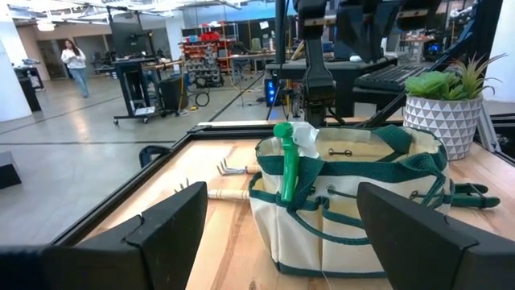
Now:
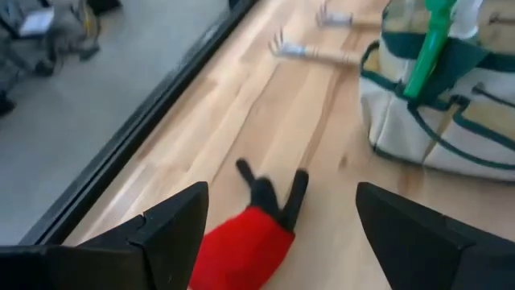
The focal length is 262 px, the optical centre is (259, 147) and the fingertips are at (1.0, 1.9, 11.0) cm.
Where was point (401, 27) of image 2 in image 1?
[269, 154]
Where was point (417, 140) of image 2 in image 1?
[307, 242]
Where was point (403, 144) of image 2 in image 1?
[299, 251]
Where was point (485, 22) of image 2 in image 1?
[327, 154]
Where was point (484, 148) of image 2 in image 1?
[355, 236]
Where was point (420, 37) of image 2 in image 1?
[281, 157]
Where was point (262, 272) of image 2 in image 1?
out of view
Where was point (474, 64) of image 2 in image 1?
[318, 171]
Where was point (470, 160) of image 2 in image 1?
[348, 244]
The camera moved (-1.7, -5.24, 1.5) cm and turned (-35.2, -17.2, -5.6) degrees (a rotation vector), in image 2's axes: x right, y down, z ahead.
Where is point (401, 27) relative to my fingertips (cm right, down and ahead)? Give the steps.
In image 1: (269, 154)
Lens distortion: small
Corrected for the turn = (269, 154) rotated by (35.2, 17.2, 5.6) degrees = (374, -29)
Disparity in y = -29 - 27 = -56 px
Pixels from centre = -29 - 147 = -176 px
Depth = (focal length * move down - pixels from centre * move ahead) / disparity = (262 * (-5.24) - (-176) * 1.5) / (-56) = (-1372.88 - (-264)) / (-56) = -1108.88 / (-56) = 19.8 cm
Right of the camera = (x - centre x) * depth / focal length = (401 - 259) * 19.8 / 262 = 10.7 cm
Down from the camera = (y - centre y) * depth / focal length = (27 - 147) * 19.8 / 262 = -9.1 cm
From the fingertips = (right, down, depth) - fingertips = (10.7, -9.1, 19.8) - (1.0, 1.9, 11.0) = (9.7, -11.0, 8.8) cm
Between the fingers? no
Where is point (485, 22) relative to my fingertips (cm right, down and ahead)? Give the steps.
In image 1: (327, 154)
Lens distortion: small
Corrected for the turn = (327, 154) rotated by (35.2, 17.2, 5.6) degrees = (458, -28)
Disparity in y = -28 - 22 = -50 px
Pixels from centre = -28 - 147 = -175 px
Depth = (focal length * move down - pixels from centre * move ahead) / disparity = (262 * (-5.24) - (-175) * 1.5) / (-50) = (-1372.88 - (-262.5)) / (-50) = -1110.38 / (-50) = 22.2 cm
Right of the camera ~ 19.4 cm
Down from the camera ~ -10.7 cm
From the fingertips = (right, down, depth) - fingertips = (19.4, -10.7, 22.2) - (1.0, 1.9, 11.0) = (18.4, -12.6, 11.2) cm
Between the fingers? no
